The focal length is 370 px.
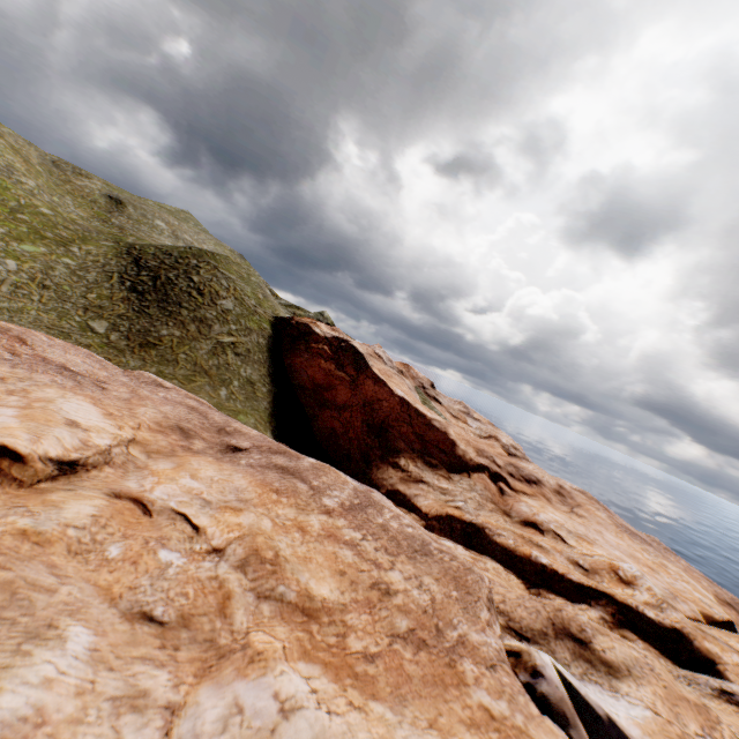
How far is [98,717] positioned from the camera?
7895 mm

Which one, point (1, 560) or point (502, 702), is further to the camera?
point (502, 702)

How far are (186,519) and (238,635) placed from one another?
5.19 meters

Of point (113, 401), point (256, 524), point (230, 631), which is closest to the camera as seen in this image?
point (230, 631)

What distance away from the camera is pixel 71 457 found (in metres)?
14.5

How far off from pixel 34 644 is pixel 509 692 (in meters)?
13.2

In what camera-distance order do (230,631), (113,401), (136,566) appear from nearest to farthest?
(230,631), (136,566), (113,401)

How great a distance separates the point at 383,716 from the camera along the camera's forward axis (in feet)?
33.3

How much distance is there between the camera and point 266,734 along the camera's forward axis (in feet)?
29.1

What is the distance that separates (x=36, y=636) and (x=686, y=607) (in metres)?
38.8

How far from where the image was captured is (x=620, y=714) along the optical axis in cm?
1245

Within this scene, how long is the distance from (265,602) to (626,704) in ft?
44.2

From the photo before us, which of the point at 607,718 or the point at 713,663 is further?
the point at 713,663

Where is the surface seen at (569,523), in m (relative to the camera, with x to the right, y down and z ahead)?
(17.82, 13.72, 32.88)

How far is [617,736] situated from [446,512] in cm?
1624

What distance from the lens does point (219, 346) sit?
31672mm

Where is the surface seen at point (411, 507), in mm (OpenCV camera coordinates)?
(3217, 10532, 28203)

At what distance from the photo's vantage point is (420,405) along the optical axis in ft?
115

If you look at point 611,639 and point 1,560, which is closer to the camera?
point 1,560

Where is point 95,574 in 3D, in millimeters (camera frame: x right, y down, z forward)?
(-8274, 6184, 11148)

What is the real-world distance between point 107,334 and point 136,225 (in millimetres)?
37268

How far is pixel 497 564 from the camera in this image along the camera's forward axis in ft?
80.1

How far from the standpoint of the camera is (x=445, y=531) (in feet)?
87.0
